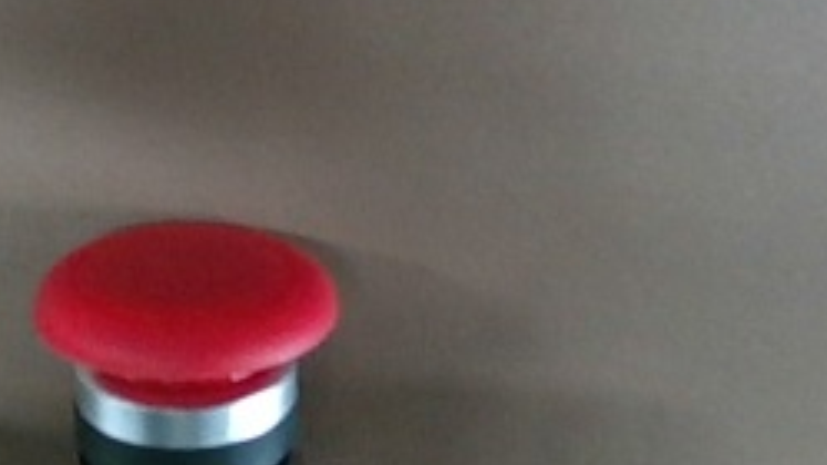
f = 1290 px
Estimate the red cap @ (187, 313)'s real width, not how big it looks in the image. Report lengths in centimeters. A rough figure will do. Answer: 4 cm
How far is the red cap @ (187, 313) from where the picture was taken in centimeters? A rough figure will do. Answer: 16 cm
